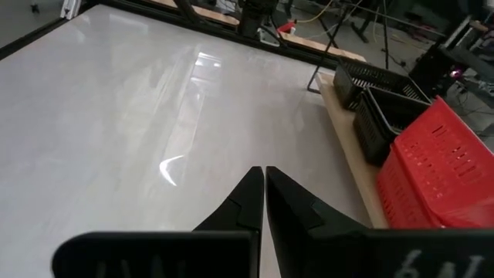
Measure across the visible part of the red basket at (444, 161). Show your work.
Actual span ≈ 11.7 cm
Edges: (441, 100), (441, 223)
Span in pixels = 223 - 100 = 123 px
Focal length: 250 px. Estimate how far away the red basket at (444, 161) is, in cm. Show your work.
Distance from the camera = focal length * actual span / span in pixels = 250 * 11.7 / 123 = 23.8 cm
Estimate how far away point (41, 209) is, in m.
0.232
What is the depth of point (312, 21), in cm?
336.4
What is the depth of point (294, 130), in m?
0.428
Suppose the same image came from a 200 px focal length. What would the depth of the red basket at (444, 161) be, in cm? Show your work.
Distance from the camera = focal length * actual span / span in pixels = 200 * 11.7 / 123 = 19.0 cm
